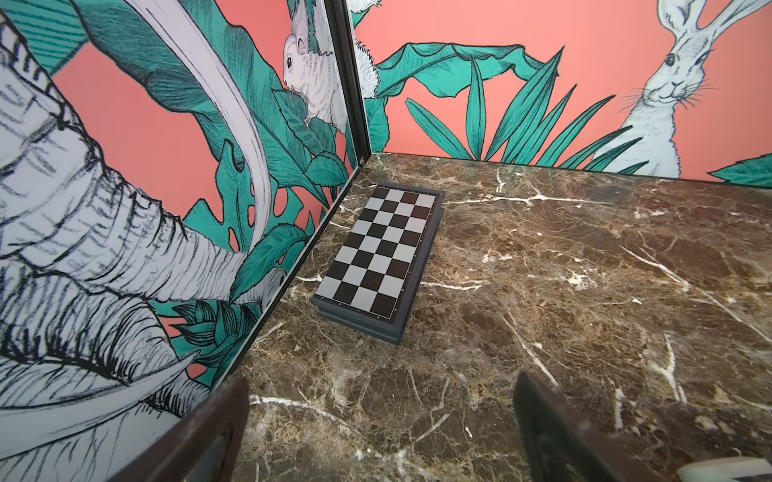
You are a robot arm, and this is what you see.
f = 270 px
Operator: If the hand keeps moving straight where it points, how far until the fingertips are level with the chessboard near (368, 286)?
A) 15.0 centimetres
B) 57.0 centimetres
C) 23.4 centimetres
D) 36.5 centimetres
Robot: C
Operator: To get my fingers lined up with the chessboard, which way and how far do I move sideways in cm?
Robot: left by 1.0 centimetres
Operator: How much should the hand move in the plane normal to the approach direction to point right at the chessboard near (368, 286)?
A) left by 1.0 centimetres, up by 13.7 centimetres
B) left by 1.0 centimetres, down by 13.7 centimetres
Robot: B
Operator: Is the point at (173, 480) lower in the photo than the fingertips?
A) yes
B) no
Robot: A
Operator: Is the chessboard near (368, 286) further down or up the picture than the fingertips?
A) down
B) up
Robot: B
